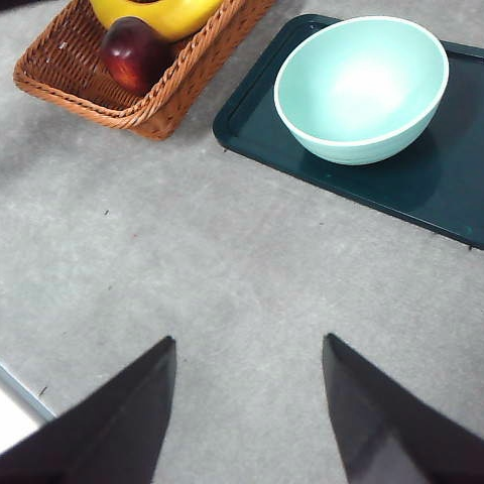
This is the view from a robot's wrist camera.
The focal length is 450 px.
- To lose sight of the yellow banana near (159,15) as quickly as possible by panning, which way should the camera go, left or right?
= right
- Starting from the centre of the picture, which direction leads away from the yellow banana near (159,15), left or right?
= right
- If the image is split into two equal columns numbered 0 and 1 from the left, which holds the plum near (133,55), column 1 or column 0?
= column 0
